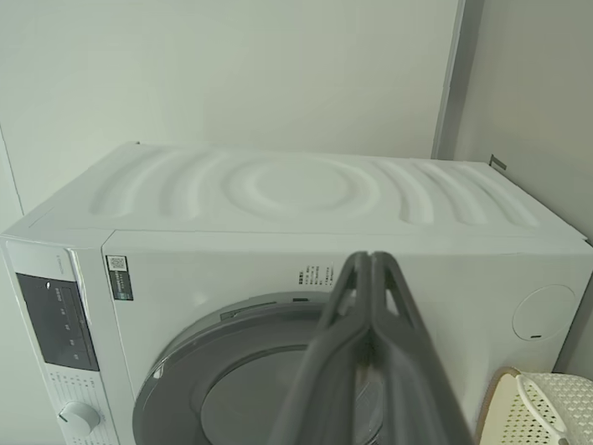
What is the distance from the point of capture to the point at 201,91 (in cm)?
109.0

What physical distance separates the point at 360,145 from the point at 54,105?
30.00 inches

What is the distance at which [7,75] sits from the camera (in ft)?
3.53

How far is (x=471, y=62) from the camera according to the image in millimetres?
1071

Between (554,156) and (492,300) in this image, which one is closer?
(492,300)

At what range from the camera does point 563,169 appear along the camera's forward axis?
0.66m

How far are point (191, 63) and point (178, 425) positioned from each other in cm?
82.4

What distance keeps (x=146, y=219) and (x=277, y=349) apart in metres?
0.26

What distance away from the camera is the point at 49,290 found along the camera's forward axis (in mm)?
552

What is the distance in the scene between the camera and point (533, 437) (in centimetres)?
62.4

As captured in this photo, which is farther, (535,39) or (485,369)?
(535,39)

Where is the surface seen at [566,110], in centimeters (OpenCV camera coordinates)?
(46.9, -19.9, 67.1)

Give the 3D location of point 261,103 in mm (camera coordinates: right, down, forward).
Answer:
(-85, -301, 1097)

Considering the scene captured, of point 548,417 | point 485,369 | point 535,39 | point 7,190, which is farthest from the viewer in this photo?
point 7,190

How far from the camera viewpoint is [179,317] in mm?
563

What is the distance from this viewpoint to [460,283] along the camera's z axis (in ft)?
1.81

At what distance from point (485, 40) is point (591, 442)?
3.002ft

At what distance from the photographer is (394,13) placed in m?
1.03

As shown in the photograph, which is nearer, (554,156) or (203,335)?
(203,335)

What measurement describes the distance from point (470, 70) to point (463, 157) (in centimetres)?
22.9

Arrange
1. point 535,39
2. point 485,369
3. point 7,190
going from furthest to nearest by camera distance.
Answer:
point 7,190 > point 535,39 > point 485,369

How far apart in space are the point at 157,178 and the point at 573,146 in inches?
27.60

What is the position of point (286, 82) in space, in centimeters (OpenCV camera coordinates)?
(-2.1, -35.1, 108.0)
